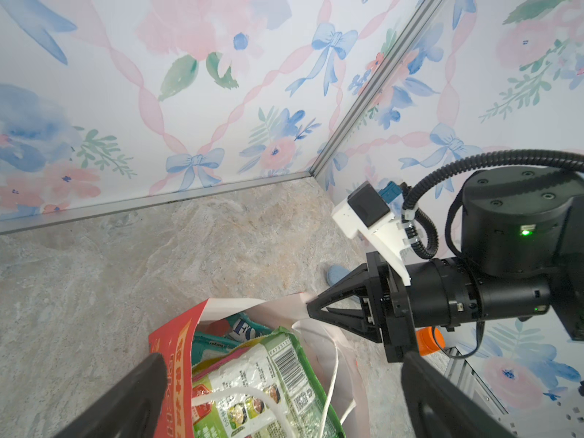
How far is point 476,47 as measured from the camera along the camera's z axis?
0.61 metres

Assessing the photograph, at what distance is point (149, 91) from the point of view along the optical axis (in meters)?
0.41

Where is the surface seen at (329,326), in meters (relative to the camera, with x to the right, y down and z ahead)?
(0.042, 0.117, 0.283)

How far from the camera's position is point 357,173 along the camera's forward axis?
2.904 feet

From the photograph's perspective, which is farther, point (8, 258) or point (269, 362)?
point (8, 258)

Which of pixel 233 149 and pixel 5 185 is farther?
pixel 233 149

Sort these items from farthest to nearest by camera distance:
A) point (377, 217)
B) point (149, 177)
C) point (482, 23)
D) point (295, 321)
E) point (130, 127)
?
point (482, 23) > point (149, 177) > point (130, 127) > point (295, 321) > point (377, 217)

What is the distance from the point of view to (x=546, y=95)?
0.54 meters

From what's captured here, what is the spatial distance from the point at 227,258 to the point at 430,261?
42.3 cm

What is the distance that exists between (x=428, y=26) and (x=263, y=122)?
49.5cm

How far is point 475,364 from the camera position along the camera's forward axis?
74.9 cm

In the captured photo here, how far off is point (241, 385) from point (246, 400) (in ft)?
0.04

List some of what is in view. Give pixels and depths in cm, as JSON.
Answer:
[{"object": "green packet", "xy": [264, 382], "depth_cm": 23.5}, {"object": "orange-capped bottle", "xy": [431, 339], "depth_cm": 58.0}]

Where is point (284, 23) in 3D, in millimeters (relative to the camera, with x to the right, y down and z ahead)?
(-14, -342, 466)

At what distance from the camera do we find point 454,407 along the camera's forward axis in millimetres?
66

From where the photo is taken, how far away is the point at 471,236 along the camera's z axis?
19.9 cm

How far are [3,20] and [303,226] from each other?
25.05 inches

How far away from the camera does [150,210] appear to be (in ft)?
1.74
